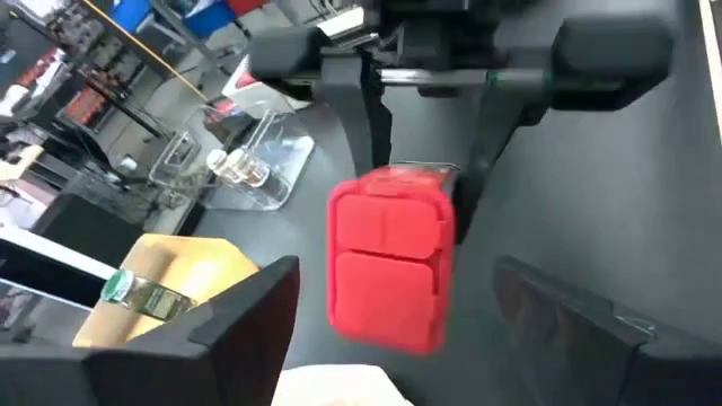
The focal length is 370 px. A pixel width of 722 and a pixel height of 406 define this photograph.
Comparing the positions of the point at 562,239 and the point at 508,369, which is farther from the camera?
the point at 562,239

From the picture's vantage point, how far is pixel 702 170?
11.47 inches

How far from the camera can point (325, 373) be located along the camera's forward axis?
32.7 cm

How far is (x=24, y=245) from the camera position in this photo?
1.17m

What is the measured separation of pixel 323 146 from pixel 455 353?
38.4cm

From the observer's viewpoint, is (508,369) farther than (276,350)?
Yes

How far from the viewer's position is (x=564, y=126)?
1.248ft

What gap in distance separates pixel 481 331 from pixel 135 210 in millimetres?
3249

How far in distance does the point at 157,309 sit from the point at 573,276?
0.49 meters

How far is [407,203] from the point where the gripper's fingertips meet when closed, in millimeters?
28

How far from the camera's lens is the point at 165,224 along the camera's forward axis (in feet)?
8.76

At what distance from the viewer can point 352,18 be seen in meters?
0.77

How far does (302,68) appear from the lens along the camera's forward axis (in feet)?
0.59

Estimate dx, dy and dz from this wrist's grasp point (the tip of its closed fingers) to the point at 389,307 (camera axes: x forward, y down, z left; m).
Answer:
(0.027, 0.019, 0.001)

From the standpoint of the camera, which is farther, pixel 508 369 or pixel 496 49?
pixel 508 369

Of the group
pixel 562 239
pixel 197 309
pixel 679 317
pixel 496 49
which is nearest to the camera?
pixel 197 309

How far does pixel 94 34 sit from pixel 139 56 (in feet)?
1.69

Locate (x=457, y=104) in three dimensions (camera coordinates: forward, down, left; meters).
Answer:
(0.481, -0.134, -0.123)

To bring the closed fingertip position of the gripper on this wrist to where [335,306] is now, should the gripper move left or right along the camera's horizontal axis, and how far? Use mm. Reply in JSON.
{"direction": "left", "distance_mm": 21}

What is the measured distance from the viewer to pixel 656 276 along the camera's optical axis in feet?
0.88

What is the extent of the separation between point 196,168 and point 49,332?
3006 mm

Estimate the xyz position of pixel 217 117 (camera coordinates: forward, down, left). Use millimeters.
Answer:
(753, -183, 304)

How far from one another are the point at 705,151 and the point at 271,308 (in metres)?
0.38

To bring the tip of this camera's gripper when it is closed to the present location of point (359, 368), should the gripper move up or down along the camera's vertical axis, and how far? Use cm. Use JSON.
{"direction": "down", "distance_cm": 12.5}

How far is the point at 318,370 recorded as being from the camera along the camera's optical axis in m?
0.34

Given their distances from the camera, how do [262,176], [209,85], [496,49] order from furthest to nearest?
[209,85] → [262,176] → [496,49]

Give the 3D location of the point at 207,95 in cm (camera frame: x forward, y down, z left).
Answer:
(379.5, -115.9, 163.9)
